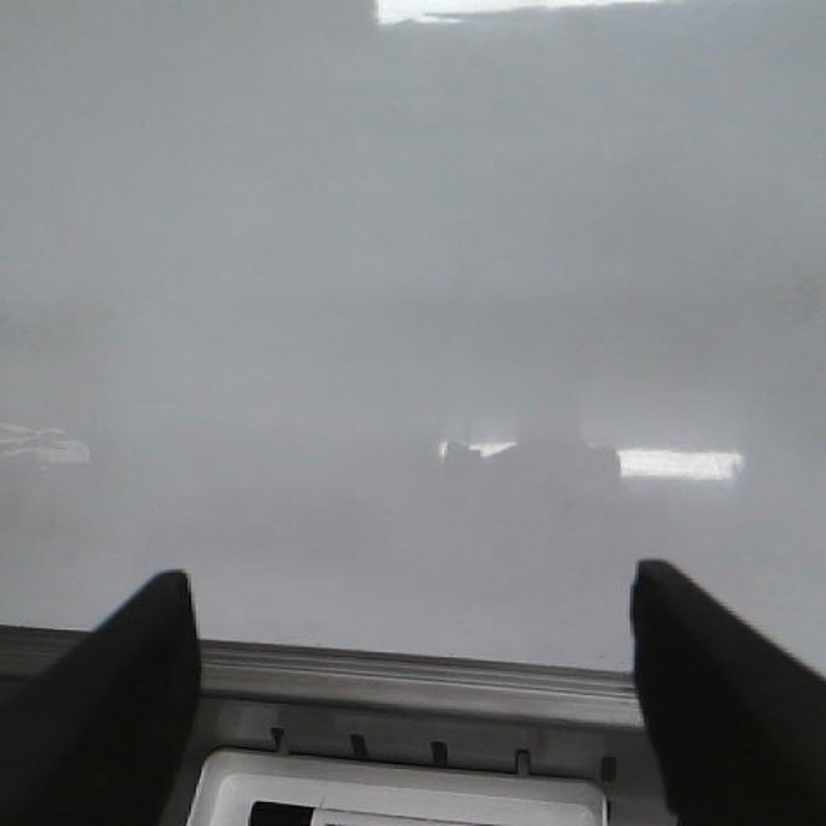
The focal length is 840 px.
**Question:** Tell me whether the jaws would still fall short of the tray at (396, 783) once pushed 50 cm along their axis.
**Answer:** no

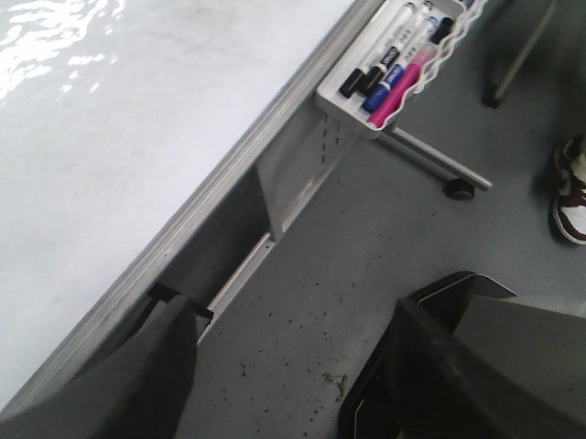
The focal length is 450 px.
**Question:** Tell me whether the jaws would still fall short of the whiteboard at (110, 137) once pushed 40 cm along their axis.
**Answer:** no

